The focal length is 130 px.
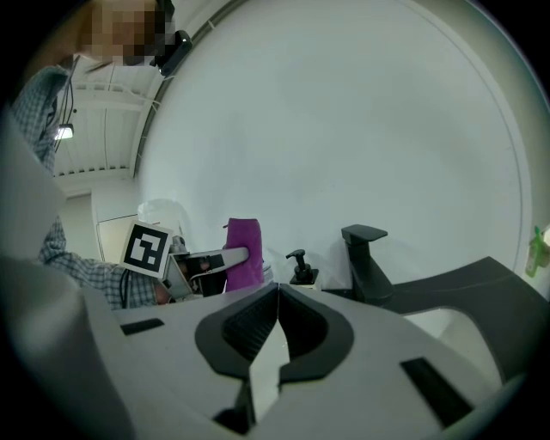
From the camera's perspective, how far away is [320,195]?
1.046 ft

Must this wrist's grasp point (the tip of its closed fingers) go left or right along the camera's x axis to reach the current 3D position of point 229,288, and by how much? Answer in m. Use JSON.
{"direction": "left", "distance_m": 0.076}

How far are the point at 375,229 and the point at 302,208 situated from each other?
0.190m

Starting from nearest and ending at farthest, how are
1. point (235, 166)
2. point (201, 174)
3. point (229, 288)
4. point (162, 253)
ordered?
point (162, 253) → point (229, 288) → point (235, 166) → point (201, 174)

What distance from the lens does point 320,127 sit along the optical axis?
0.284m

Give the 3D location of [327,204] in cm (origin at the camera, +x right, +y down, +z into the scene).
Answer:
(13.0, -3.9, 31.3)

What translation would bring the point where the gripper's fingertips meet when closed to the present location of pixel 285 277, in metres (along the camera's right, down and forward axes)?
(0.039, 0.140, 0.308)

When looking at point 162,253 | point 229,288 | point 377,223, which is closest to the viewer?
point 162,253

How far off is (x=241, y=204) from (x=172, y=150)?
2.658 feet

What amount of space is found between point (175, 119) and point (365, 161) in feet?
3.960

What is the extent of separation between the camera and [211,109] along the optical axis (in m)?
0.464

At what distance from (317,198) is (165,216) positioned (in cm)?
88.1

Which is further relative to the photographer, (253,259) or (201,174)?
(201,174)

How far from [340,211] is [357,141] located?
17.6 centimetres

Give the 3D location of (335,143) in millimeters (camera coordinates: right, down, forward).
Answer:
(145, -186, 276)

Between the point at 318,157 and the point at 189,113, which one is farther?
the point at 189,113

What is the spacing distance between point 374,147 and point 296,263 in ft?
1.227

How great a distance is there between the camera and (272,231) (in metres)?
0.408

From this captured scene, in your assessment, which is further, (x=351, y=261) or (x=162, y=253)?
(x=351, y=261)

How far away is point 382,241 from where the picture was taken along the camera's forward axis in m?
0.259

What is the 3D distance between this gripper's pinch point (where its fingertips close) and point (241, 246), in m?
0.137

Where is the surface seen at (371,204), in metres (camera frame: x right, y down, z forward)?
(0.222, -0.036, 0.261)

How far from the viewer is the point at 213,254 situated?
180 millimetres

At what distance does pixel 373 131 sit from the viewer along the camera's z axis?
225 mm

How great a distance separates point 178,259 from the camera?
144 mm

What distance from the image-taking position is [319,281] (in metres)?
0.336

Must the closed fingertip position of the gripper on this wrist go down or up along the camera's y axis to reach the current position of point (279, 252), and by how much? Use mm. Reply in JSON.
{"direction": "down", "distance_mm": 52}
